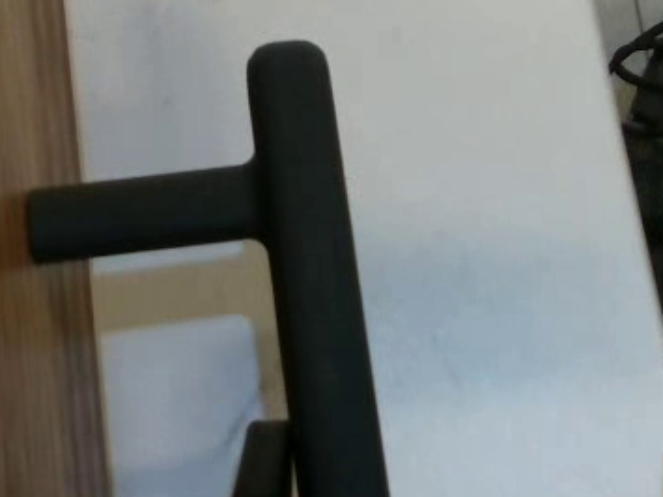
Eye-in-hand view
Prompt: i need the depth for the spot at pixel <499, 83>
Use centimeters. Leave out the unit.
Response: 27.2

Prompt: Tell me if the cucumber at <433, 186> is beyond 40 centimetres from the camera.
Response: No cucumber visible

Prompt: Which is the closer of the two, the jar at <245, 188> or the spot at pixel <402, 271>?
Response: Not found

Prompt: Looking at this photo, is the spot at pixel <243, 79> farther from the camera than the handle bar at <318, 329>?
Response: Yes

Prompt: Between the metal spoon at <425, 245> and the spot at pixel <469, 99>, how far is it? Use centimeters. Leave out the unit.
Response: Metal spoon not visible

